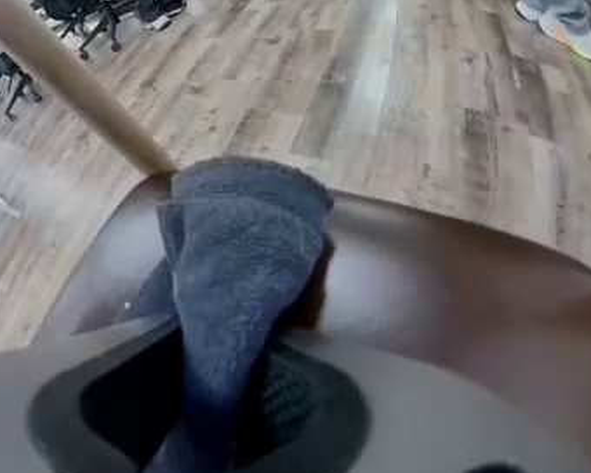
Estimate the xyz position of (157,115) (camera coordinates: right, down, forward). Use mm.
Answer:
(-486, -439, 793)

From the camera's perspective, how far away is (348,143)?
0.644 m

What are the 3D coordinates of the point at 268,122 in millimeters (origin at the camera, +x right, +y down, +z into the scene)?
(-65, -320, 701)

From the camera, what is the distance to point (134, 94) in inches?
34.12

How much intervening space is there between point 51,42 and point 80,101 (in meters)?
0.038

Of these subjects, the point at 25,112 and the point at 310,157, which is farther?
the point at 25,112

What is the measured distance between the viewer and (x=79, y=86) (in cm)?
9.5

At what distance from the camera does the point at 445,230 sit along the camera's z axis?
13.4cm

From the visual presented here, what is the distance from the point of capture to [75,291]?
0.148 meters

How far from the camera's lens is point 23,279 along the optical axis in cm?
64.4

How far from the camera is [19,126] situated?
102.2 cm

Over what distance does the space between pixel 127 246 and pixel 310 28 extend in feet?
3.402

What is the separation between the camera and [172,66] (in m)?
0.882

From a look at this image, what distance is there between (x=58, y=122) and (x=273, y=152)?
1.263 metres

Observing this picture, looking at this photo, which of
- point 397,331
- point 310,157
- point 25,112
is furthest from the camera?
point 25,112

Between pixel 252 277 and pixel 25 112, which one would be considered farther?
pixel 25 112

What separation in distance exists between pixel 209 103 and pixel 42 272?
0.850 meters

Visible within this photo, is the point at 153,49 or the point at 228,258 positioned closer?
the point at 228,258

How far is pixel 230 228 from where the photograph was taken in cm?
8.0

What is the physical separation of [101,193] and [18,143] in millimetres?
1124

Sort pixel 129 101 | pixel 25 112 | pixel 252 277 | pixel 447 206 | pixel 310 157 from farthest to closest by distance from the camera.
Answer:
pixel 25 112
pixel 129 101
pixel 310 157
pixel 447 206
pixel 252 277

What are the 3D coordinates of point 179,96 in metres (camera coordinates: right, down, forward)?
(-0.403, -0.515, 0.808)

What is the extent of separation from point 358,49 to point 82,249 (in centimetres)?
110.9
